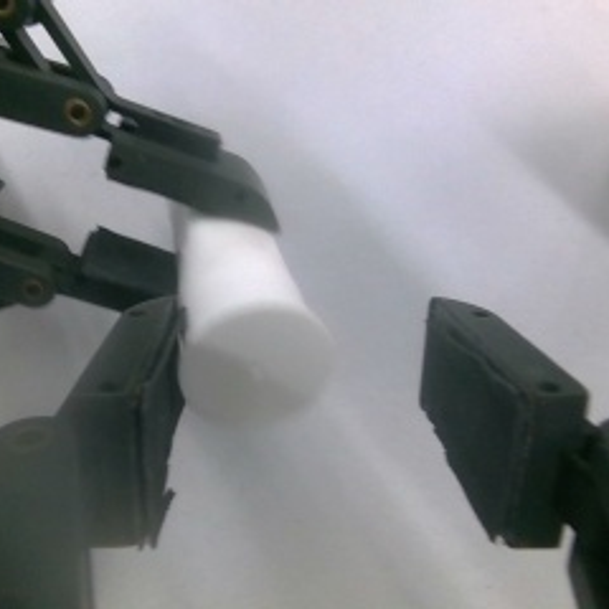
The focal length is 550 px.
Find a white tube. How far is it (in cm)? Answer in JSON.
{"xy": [255, 361], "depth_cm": 9.6}
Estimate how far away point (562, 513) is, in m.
0.071
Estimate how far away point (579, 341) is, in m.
0.169
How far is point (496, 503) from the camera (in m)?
0.077
